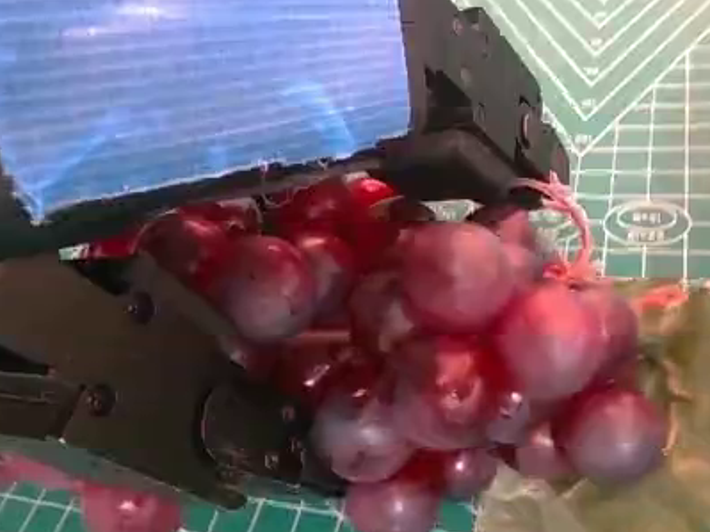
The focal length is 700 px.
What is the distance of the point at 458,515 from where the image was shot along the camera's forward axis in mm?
142

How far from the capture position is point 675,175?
0.193 meters

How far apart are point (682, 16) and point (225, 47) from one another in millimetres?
235

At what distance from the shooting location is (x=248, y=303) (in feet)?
0.331

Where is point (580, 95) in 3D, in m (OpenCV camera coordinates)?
(0.076, -0.057, 0.229)

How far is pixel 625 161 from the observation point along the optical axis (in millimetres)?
202

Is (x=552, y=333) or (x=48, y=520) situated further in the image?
(x=48, y=520)

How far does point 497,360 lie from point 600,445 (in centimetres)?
2.0

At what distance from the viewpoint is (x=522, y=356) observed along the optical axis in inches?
3.97

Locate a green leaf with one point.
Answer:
(646, 493)

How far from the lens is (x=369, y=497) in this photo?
11.4 cm

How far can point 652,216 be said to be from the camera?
0.606 feet

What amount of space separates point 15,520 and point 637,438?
14.7cm

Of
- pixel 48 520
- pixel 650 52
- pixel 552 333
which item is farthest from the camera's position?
pixel 650 52

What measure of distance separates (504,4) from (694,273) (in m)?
0.162

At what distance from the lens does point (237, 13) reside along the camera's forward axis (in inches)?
2.59

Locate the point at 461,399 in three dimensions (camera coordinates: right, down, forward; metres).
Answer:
(0.015, 0.019, 0.100)

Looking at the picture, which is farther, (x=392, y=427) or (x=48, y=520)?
(x=48, y=520)
